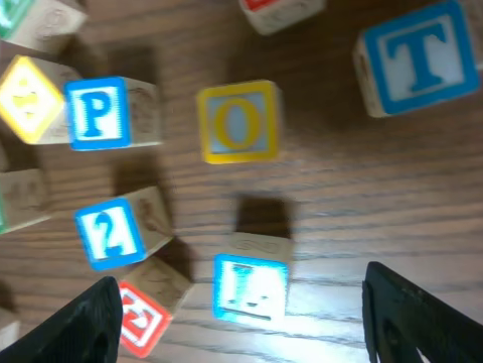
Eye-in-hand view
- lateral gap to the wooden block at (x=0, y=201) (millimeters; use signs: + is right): -118
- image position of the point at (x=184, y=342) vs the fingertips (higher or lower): lower
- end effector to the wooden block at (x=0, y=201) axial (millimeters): 71
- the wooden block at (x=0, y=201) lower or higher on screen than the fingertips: higher
